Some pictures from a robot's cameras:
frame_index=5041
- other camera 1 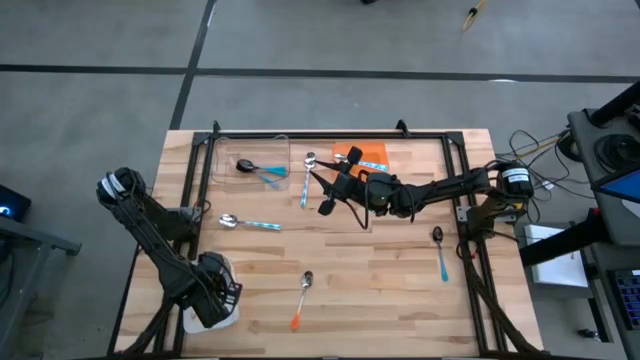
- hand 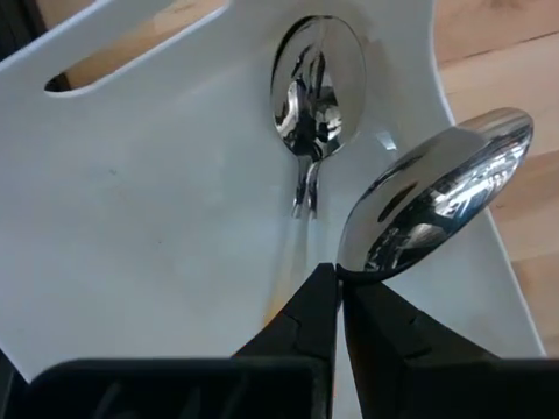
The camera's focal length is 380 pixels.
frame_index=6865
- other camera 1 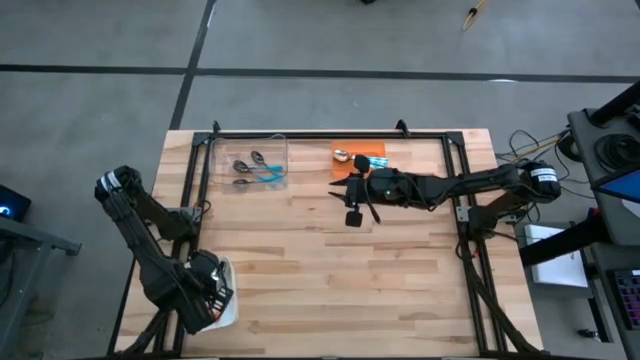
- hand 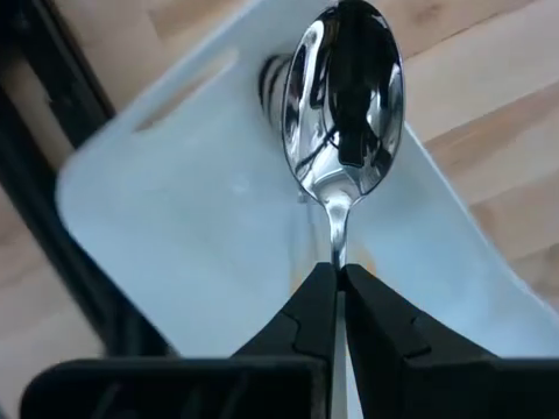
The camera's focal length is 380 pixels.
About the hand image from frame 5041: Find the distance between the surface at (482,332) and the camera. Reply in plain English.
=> It's about 18.2 centimeters away.
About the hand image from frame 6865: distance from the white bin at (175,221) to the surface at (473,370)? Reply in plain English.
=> My estimate is 21.8 centimeters.
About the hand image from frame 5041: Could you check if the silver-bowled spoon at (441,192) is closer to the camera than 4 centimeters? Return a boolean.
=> False
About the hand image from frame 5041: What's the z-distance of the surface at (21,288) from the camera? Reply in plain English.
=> About 12.1 centimeters from the camera.
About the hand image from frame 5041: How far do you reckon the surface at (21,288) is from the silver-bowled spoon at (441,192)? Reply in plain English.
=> About 12.6 centimeters, straight-line.
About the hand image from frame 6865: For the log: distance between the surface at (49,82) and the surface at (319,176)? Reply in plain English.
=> ~18.2 centimeters
